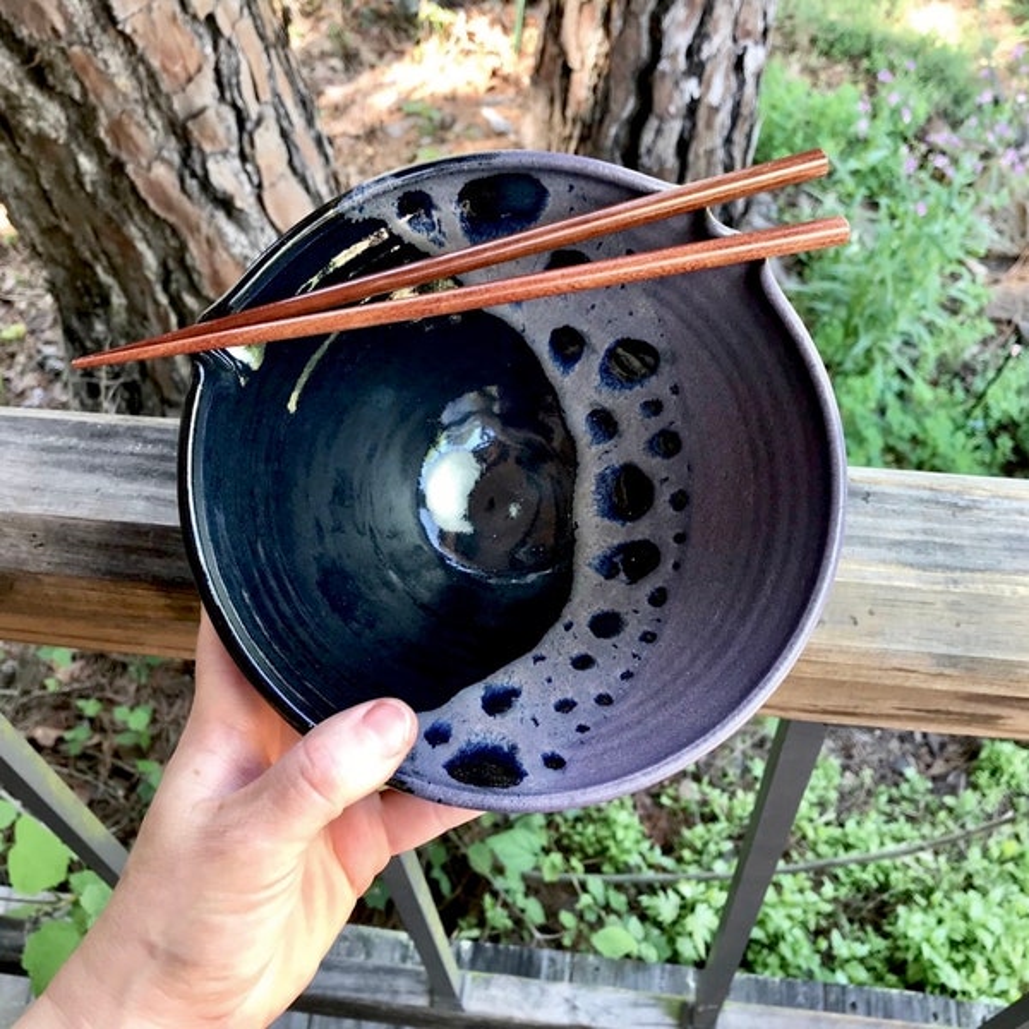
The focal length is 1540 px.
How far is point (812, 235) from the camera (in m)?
0.40
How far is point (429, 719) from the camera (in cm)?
44.7
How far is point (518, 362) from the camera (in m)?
0.51
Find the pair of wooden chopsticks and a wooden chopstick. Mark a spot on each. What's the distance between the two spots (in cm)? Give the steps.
Pair of wooden chopsticks: at (518, 247), depth ≈ 43.8 cm
Wooden chopstick: at (508, 287), depth ≈ 42.5 cm
Gap in the image plane ≈ 1.3 cm
Depth gap = 43.8 - 42.5 = 1.3 cm
Distance = sqrt(gap in the image plane^2 + depth gap^2) = sqrt(1.3^2 + 1.3^2) = 1.8 cm
